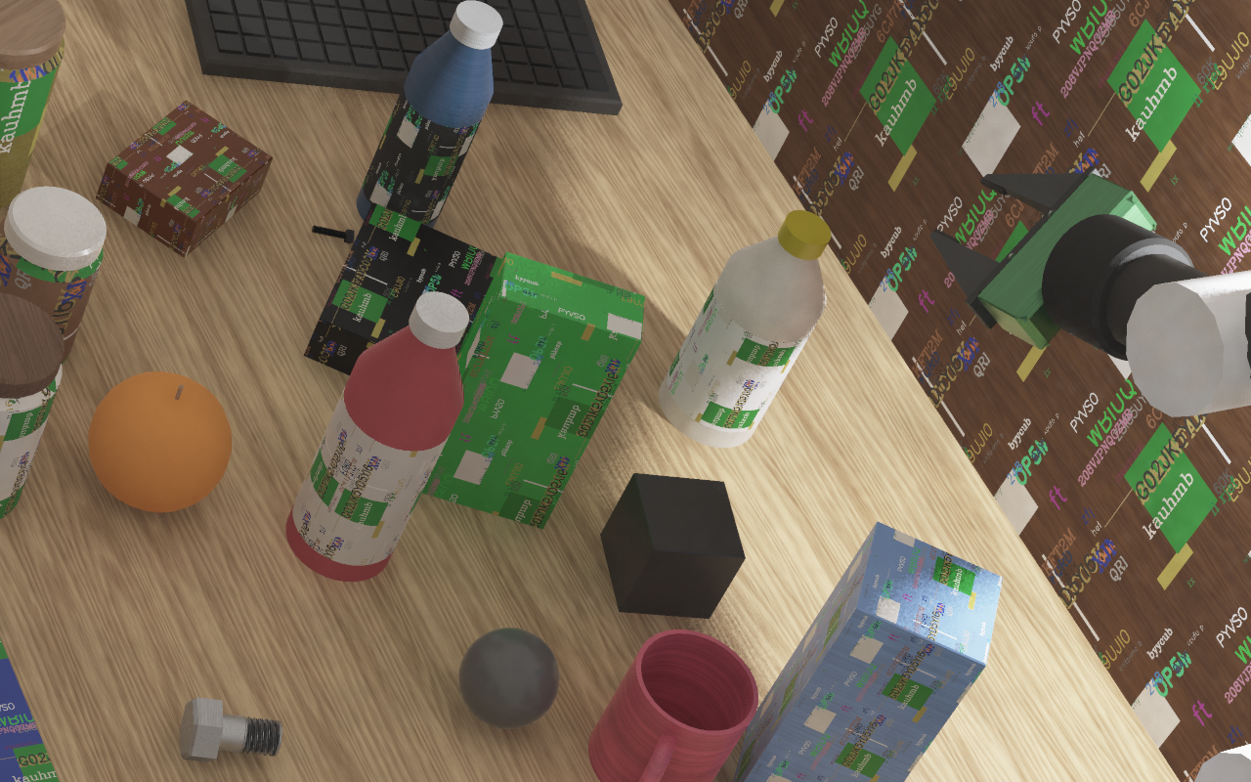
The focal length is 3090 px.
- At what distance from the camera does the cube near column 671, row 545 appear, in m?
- 1.80 m.
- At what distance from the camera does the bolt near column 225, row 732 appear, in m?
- 1.64 m.
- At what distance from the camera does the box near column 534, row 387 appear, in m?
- 1.77 m.
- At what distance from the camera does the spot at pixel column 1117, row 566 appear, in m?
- 1.93 m.
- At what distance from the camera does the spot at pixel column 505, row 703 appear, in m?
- 1.70 m.
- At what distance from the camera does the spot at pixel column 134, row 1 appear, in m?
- 2.05 m.
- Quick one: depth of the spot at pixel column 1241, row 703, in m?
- 1.85 m.
